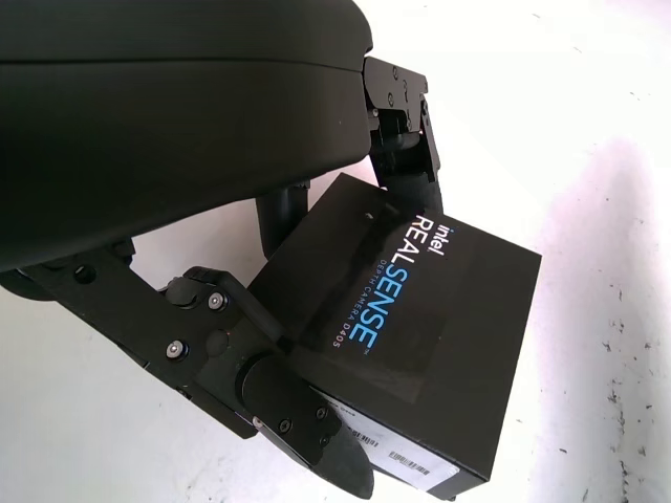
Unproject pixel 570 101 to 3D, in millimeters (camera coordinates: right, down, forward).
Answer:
(215, -134, 372)

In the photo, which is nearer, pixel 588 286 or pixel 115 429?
pixel 115 429

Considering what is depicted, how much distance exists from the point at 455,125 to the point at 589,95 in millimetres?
164

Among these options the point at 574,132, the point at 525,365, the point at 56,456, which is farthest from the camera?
the point at 574,132

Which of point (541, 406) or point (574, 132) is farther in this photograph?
point (574, 132)

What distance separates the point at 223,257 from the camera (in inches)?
8.94

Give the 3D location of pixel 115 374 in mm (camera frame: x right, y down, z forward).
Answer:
(-102, 59, 190)

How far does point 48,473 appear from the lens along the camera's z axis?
169 millimetres

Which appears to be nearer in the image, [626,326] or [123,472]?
[123,472]

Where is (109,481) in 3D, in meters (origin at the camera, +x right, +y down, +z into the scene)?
(-0.095, 0.099, 0.172)

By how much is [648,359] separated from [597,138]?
0.634 feet

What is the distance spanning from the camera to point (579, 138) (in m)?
0.35

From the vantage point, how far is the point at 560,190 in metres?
0.32

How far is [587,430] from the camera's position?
0.23 metres

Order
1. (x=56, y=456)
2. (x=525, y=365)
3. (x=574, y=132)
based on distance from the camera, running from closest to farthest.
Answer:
(x=56, y=456)
(x=525, y=365)
(x=574, y=132)

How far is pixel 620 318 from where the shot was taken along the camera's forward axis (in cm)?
27.5

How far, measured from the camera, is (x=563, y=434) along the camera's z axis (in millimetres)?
229

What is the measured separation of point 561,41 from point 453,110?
0.19 metres

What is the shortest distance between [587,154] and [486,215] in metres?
0.13

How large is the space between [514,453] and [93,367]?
0.22 meters

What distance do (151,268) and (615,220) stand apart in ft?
1.09

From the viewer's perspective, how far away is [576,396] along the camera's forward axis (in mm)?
241

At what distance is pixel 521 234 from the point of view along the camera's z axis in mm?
288
